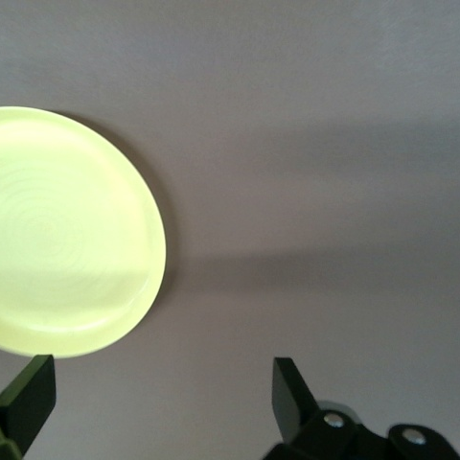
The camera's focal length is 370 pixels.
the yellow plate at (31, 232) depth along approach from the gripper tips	11.2 cm
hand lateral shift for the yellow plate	left: 10.5 cm
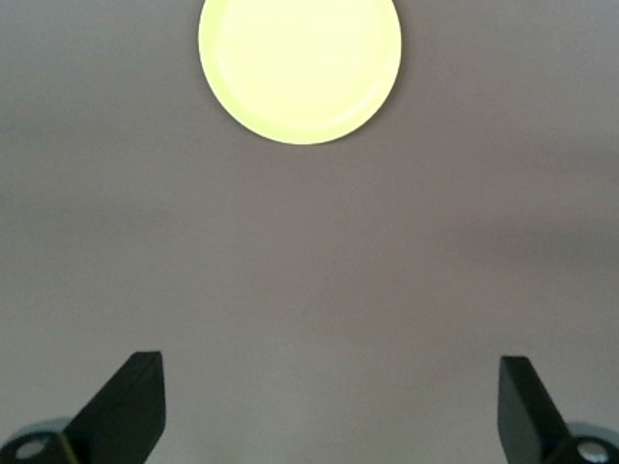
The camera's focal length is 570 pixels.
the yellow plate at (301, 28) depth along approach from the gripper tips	38.5 cm
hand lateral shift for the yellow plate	left: 5.4 cm
